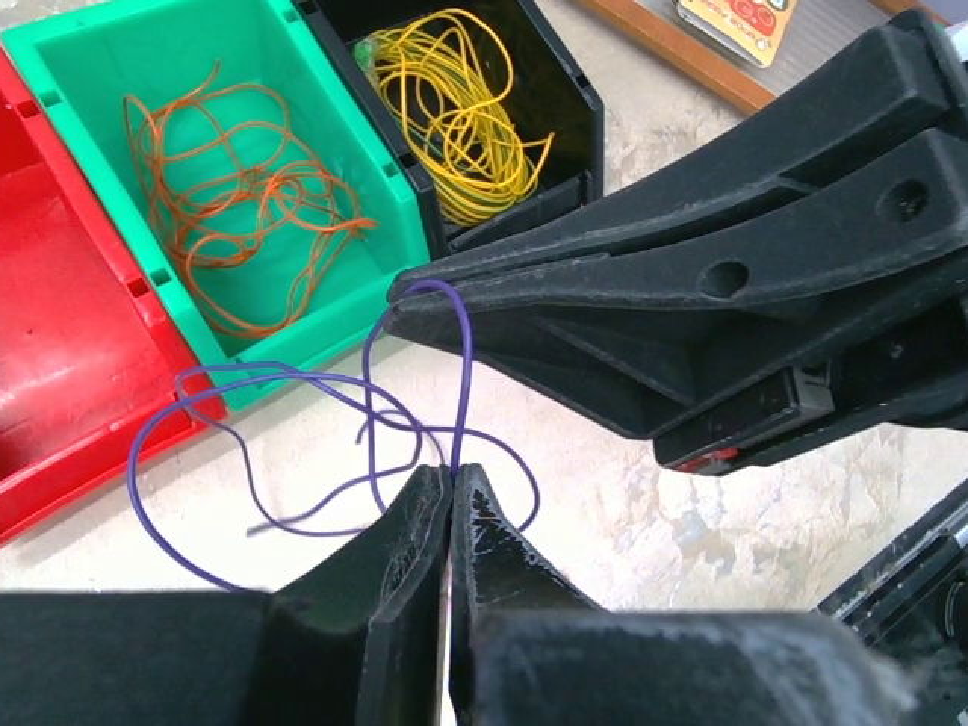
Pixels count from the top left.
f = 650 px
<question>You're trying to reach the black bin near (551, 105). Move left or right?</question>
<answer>right</answer>
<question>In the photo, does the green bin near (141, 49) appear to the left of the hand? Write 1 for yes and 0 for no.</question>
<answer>1</answer>
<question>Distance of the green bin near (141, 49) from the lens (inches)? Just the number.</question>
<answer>12.0</answer>
